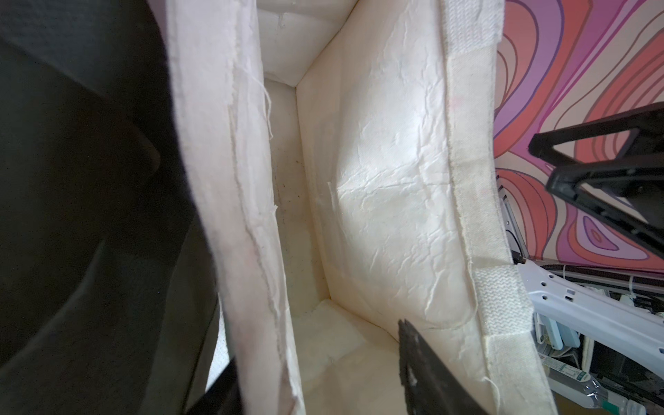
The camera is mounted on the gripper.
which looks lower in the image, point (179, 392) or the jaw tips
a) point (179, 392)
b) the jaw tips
a
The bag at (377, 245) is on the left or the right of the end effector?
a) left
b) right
b
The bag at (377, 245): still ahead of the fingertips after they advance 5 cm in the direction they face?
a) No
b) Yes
b
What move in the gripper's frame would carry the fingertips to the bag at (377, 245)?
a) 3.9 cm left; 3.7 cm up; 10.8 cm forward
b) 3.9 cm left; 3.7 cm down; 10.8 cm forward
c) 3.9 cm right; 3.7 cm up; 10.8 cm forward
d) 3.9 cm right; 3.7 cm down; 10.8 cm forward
d
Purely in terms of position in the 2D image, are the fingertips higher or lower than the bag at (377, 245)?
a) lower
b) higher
a
